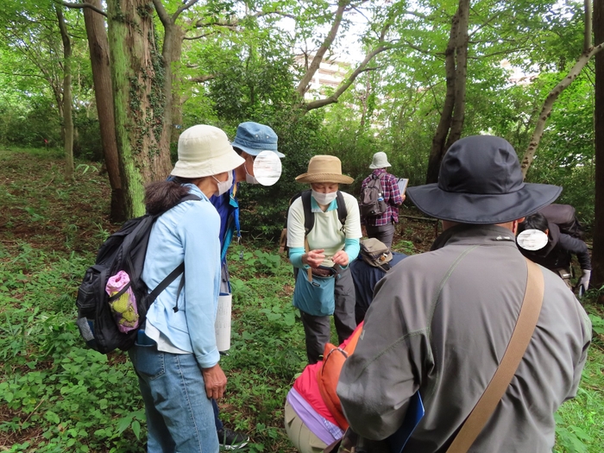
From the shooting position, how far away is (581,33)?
5.77m

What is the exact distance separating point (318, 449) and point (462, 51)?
26.2ft

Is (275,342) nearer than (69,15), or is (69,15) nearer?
(275,342)

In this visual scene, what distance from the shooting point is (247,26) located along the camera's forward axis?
7.79m

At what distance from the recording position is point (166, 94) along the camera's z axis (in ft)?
13.6

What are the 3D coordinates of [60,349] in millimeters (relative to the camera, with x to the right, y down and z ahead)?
(-2162, 1106, 3125)

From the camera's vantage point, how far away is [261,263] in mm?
5863

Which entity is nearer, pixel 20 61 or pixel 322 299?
pixel 322 299

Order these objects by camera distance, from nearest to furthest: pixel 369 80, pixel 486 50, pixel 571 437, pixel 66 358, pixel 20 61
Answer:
1. pixel 571 437
2. pixel 66 358
3. pixel 486 50
4. pixel 20 61
5. pixel 369 80

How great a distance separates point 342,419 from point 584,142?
937 cm

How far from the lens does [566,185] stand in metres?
8.09

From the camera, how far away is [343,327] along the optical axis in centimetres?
284

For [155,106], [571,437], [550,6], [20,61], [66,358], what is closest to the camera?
[571,437]

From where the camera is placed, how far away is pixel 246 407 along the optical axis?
2756 mm

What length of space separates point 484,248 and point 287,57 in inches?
335

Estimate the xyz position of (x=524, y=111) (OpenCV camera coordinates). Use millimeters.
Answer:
(5701, -2945, 8945)

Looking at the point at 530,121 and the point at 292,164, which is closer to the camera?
the point at 292,164

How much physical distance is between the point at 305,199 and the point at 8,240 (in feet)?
17.8

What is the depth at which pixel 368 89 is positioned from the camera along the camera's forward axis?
54.4ft

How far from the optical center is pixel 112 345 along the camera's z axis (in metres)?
1.43

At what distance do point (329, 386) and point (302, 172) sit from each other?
5928mm

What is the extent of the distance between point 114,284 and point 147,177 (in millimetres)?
3005

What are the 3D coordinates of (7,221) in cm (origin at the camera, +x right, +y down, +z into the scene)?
(-526, -9, 622)
